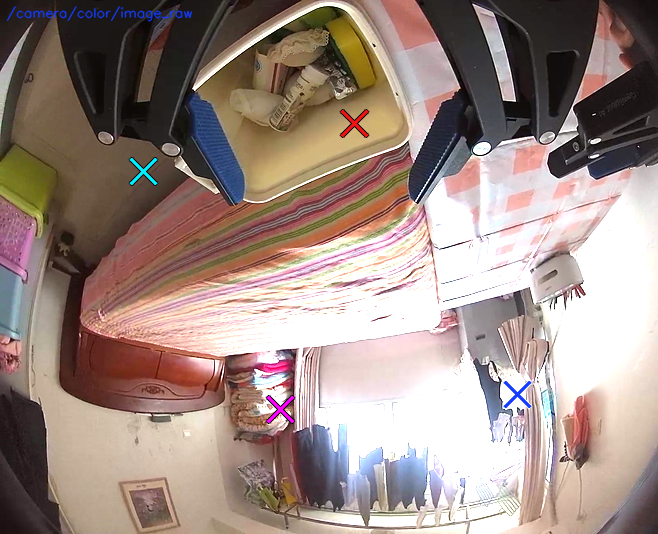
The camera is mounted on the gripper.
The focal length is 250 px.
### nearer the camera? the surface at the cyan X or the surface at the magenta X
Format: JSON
{"answer": "surface at the cyan X"}

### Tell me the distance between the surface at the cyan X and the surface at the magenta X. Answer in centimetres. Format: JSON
{"answer_cm": 264.5}

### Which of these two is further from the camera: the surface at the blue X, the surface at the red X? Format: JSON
{"answer": "surface at the blue X"}

